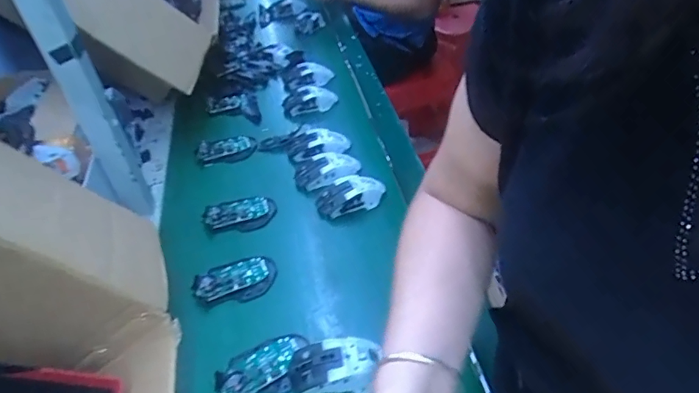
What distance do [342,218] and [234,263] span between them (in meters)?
0.180

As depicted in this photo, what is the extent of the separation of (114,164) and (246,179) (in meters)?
0.212

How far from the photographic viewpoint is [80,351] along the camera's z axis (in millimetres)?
526

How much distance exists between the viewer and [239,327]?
0.632m

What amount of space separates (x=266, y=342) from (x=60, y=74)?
442 millimetres

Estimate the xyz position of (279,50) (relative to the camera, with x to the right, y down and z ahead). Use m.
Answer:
(-0.167, -0.348, 1.162)

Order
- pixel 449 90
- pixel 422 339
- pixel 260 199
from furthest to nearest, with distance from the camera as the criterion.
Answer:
pixel 449 90
pixel 260 199
pixel 422 339

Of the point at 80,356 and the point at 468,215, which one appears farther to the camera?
the point at 80,356

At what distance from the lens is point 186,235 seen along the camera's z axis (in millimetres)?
743

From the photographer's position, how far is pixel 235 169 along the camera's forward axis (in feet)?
2.928

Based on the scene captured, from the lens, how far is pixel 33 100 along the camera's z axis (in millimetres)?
843

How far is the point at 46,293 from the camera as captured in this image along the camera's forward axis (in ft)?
1.529

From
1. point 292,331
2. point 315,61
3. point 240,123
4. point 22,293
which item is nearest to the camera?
point 22,293

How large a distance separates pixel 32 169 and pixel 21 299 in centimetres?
17.3

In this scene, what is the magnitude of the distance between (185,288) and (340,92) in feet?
1.797

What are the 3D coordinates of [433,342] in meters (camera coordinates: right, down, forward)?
(0.061, 0.106, 0.354)

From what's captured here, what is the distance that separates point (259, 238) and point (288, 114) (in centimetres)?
34.9

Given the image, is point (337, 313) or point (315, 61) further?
point (315, 61)

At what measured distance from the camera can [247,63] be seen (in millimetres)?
1172

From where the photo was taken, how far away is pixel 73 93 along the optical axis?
667 millimetres

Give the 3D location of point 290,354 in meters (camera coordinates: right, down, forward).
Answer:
(-0.073, 0.194, 0.596)

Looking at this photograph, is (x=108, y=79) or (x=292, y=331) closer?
(x=292, y=331)

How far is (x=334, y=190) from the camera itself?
2.567 feet
